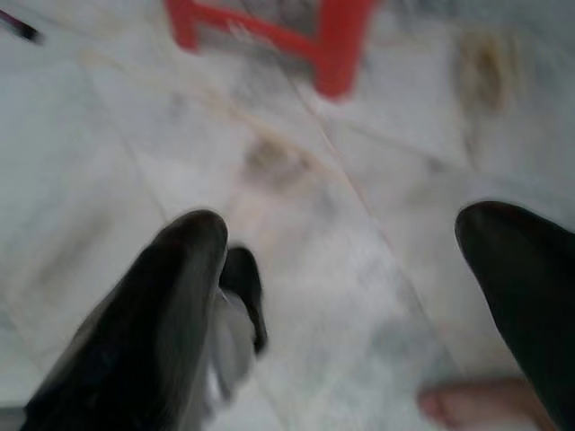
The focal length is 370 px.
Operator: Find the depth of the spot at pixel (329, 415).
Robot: Maybe 61.5 centimeters.
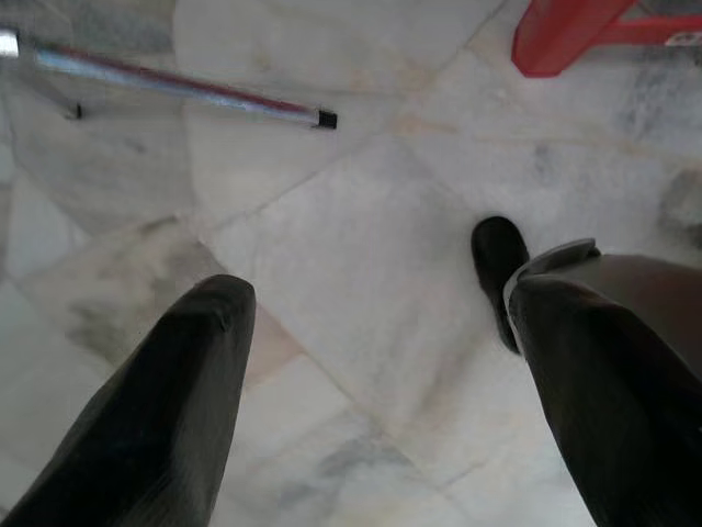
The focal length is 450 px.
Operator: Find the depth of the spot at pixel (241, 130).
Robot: Maybe 64.4 centimeters.
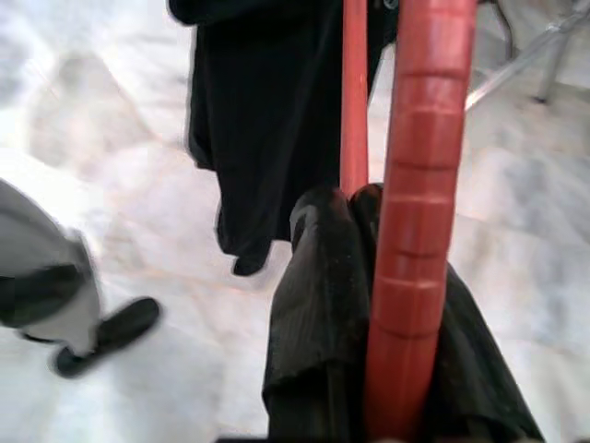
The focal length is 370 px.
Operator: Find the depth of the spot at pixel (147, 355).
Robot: Maybe 66.4 centimeters.
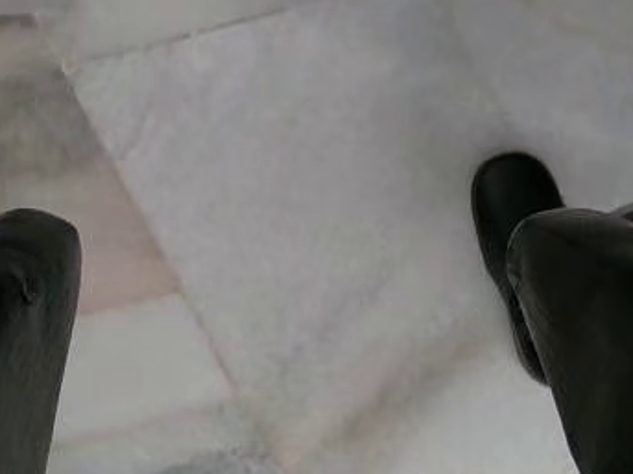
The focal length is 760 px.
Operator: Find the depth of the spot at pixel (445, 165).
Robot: Maybe 63.1 centimeters.
